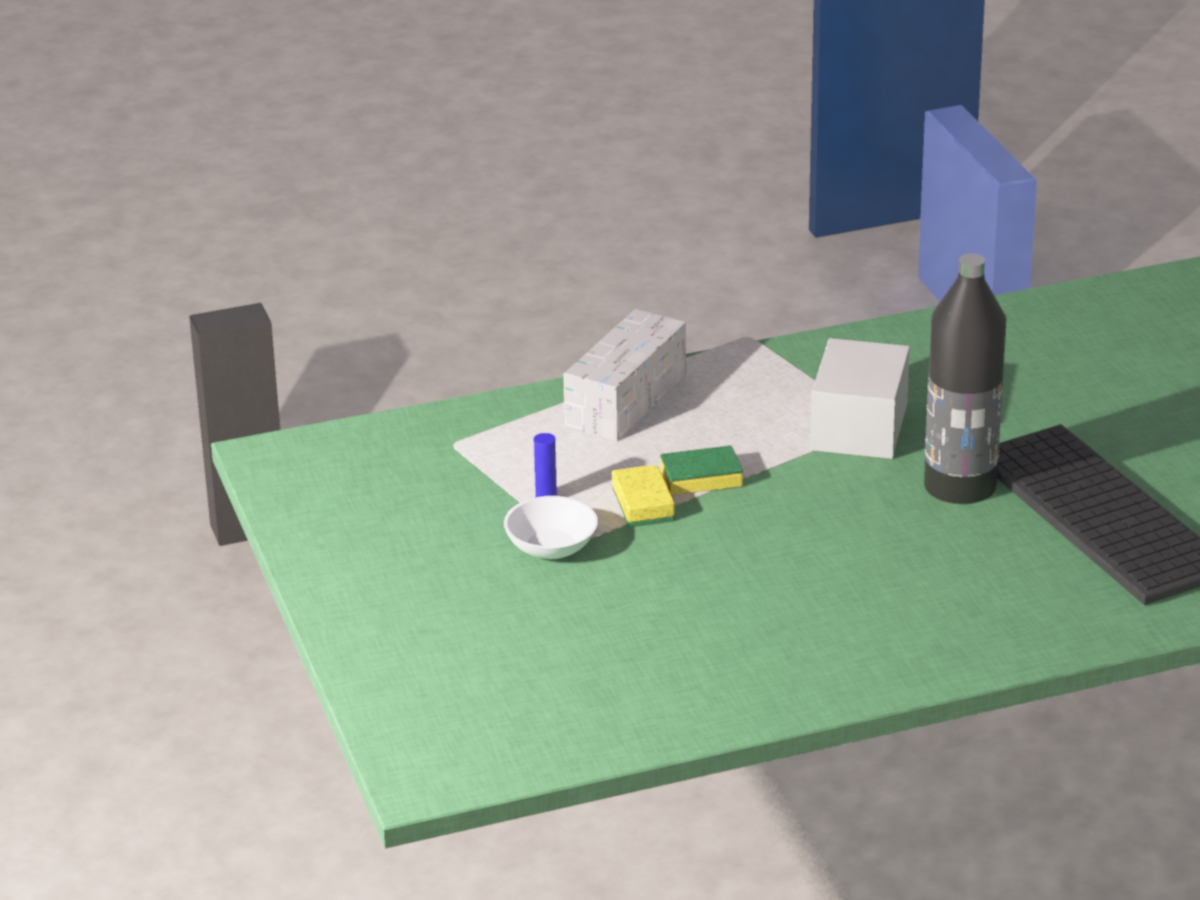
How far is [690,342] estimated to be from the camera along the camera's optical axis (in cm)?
584.5

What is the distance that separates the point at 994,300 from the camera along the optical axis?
363.8cm

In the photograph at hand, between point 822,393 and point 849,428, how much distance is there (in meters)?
0.058

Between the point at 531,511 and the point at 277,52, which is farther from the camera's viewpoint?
the point at 277,52

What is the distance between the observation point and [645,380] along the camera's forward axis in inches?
153.79

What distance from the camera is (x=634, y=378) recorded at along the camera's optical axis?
3876 millimetres

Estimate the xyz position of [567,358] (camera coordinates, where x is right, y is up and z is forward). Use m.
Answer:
(-0.060, 0.170, 5.803)

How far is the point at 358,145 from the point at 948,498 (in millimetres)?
3042

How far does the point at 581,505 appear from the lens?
369.8cm

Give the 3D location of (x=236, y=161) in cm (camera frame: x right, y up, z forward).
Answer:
(-75.8, 60.2, 650.8)

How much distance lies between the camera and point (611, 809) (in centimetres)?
467.9

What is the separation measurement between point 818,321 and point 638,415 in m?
2.032

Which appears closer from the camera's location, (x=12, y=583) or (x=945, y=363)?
(x=945, y=363)

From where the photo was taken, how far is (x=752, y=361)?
403.8 centimetres

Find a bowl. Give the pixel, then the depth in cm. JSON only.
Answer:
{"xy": [550, 526], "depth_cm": 370.9}

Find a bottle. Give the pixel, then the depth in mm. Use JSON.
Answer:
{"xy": [965, 389], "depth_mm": 3663}

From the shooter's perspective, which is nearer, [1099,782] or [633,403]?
[633,403]

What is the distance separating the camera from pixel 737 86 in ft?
22.211

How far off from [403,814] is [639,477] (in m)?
0.653
